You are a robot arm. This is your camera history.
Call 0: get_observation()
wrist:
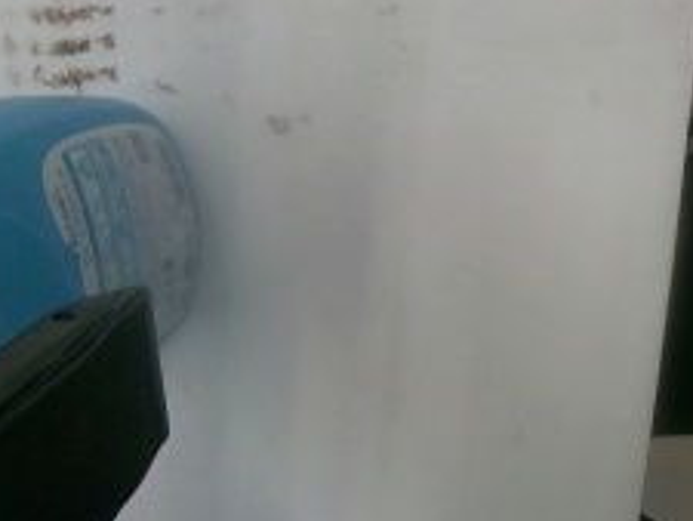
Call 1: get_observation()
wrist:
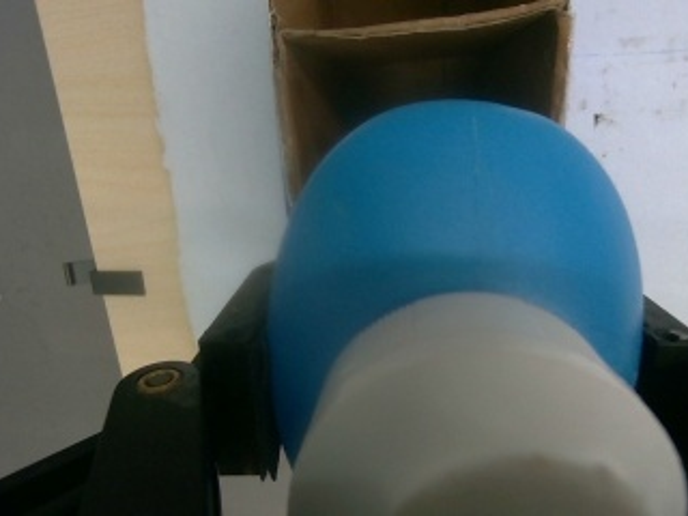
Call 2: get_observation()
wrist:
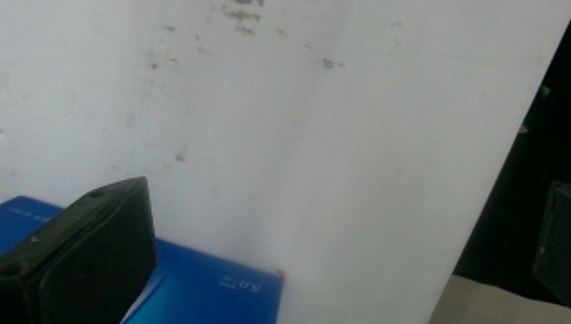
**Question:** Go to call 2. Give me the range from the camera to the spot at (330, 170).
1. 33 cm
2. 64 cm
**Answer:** 1

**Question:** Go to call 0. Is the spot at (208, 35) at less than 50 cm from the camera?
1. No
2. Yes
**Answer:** 2

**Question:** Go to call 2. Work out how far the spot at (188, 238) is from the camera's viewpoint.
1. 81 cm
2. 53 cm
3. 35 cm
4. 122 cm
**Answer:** 3

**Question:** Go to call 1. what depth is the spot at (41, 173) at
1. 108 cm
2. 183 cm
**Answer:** 1

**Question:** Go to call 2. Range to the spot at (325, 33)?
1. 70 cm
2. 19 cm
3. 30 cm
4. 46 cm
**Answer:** 3

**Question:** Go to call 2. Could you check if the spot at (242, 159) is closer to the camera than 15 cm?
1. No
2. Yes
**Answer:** 1

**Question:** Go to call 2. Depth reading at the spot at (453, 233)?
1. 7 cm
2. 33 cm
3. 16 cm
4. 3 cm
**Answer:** 2

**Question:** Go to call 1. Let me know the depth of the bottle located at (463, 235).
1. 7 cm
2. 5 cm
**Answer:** 1

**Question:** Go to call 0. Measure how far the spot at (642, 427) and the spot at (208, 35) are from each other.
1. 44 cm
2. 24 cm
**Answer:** 2

